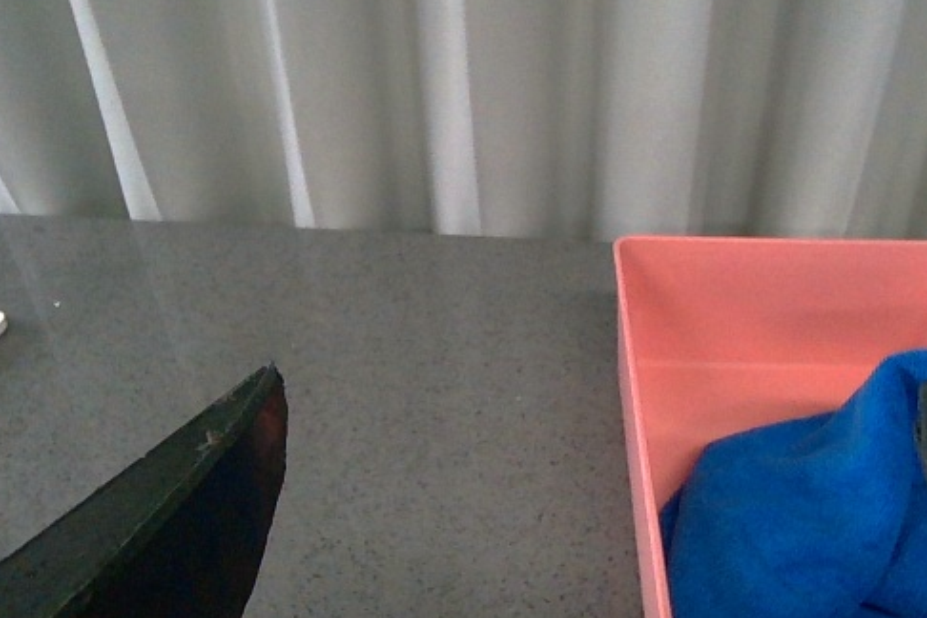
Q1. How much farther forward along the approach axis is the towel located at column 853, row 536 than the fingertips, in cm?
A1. Approx. 15.4 centimetres

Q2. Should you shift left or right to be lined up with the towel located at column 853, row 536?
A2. Right

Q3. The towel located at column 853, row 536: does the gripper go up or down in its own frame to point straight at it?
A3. Down

